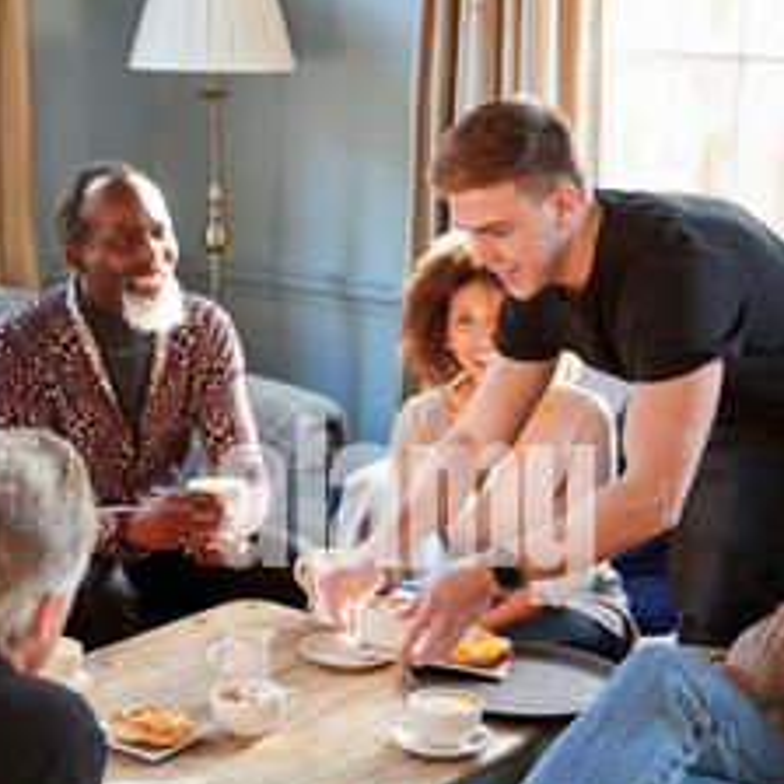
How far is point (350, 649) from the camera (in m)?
2.557
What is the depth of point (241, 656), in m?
2.402
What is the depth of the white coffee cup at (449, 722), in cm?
222.5
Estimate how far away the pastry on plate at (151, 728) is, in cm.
222.3
